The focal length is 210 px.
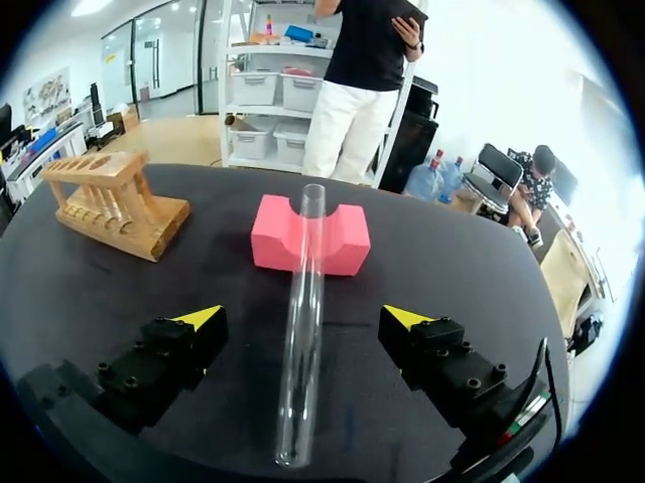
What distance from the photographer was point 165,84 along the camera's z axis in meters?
2.52

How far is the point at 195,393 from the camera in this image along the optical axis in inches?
3.41

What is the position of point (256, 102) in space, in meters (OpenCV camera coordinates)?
(-0.334, -0.837, 1.130)

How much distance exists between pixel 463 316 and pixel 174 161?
2.25 meters

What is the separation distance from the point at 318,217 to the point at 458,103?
2050 mm

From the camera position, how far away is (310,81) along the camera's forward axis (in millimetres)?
971

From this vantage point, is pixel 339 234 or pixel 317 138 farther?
pixel 317 138

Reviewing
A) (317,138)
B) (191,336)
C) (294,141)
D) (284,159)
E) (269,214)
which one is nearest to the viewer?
(191,336)

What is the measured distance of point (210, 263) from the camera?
6.13 inches

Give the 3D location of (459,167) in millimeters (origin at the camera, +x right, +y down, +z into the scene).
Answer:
(1350, -605, 1509)

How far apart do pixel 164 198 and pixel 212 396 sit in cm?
18.0

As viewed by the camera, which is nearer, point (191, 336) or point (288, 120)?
point (191, 336)

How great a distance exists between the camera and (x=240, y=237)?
0.586 ft

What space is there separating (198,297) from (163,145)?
265.4cm

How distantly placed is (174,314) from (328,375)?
0.363 ft

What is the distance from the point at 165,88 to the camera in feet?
8.46

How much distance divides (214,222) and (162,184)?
0.371 ft

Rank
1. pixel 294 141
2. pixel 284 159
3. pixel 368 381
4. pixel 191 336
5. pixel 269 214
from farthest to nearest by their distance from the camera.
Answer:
pixel 284 159 → pixel 294 141 → pixel 269 214 → pixel 368 381 → pixel 191 336

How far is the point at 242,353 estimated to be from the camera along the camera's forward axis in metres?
0.11

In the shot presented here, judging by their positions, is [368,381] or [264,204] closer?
[368,381]

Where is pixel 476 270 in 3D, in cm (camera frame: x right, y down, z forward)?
(19.6, 4.2, 19.2)

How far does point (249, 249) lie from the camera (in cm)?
17.2

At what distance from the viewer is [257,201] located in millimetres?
216
